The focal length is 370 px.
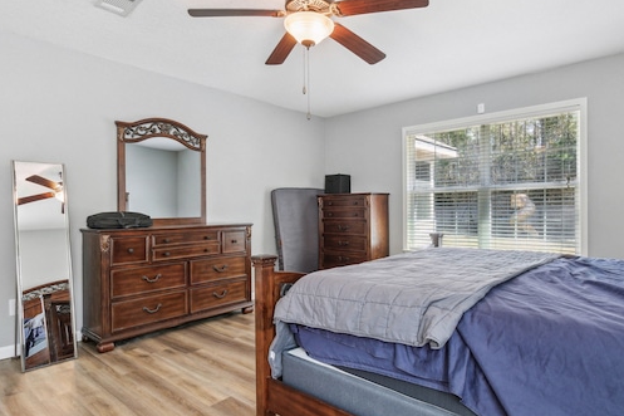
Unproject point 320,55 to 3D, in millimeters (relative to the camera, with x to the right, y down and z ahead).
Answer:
(84, -1373, 3326)

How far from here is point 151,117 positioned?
3.76 m

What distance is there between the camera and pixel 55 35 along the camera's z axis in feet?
9.85

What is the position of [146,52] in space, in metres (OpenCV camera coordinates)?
(-1.45, -1.36, 3.27)

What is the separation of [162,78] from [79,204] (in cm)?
148

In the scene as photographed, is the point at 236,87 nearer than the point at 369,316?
No

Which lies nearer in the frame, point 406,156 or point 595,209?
point 595,209

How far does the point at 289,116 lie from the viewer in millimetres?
5113

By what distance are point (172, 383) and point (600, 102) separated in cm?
427

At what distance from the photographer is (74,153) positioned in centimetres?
330

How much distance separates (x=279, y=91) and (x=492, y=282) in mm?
3505

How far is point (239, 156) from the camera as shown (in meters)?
4.50

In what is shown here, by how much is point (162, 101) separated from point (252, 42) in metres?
1.33

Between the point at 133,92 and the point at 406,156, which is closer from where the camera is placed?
the point at 133,92

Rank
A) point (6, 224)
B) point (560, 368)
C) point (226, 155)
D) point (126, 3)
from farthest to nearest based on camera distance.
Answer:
point (226, 155), point (6, 224), point (126, 3), point (560, 368)

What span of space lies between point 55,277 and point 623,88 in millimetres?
5142

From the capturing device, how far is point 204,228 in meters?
3.64

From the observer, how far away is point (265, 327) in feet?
5.91

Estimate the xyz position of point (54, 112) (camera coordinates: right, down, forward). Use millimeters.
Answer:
(-2178, -808, 3189)

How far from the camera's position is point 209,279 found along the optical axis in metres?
3.67

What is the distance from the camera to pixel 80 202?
131 inches

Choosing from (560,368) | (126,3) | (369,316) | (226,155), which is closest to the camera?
(560,368)

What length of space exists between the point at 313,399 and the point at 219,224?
257 cm
